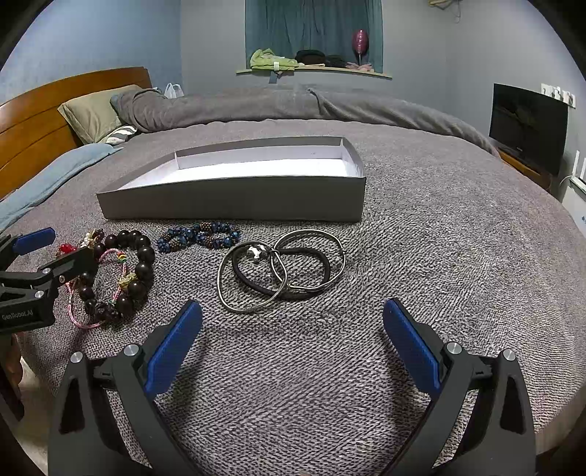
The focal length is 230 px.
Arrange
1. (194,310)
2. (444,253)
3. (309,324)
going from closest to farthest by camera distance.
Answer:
(194,310) → (309,324) → (444,253)

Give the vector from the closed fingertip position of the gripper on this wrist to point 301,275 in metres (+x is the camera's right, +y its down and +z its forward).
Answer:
(0.006, -0.014, 0.013)

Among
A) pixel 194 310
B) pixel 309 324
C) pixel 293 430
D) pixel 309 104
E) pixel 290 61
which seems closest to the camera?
pixel 293 430

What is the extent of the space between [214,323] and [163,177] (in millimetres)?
299

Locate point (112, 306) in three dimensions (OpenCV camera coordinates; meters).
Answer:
(-0.126, 0.047, 0.120)

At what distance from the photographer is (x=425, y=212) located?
18.2 cm

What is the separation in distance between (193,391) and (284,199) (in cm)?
14.1

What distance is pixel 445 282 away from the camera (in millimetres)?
132

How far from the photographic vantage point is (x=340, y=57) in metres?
2.074

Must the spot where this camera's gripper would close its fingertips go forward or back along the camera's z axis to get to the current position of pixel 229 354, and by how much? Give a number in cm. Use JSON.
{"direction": "back", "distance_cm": 1.9}

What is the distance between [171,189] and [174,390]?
0.508 feet

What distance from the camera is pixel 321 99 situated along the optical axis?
71.1 cm

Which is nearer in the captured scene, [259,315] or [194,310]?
[194,310]

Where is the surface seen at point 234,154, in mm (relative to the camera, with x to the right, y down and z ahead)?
(-89, -138, 336)

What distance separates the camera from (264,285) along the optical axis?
0.140m

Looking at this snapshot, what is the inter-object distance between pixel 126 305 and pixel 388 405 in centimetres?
17.0

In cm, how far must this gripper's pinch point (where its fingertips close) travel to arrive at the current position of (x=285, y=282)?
1.3

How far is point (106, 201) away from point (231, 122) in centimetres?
71.7

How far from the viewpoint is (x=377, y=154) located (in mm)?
356

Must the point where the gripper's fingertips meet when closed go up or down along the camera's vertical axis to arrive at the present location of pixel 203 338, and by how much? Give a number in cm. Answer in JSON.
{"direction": "down", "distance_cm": 2.1}

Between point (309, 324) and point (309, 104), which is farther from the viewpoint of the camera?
point (309, 104)

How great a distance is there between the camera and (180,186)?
0.557 feet

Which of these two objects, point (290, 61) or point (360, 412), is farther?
point (290, 61)

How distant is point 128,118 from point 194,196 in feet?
3.938

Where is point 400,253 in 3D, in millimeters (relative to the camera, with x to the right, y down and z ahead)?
(81, 9, 151)

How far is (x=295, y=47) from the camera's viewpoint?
2032 millimetres

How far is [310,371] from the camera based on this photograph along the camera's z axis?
0.331 feet
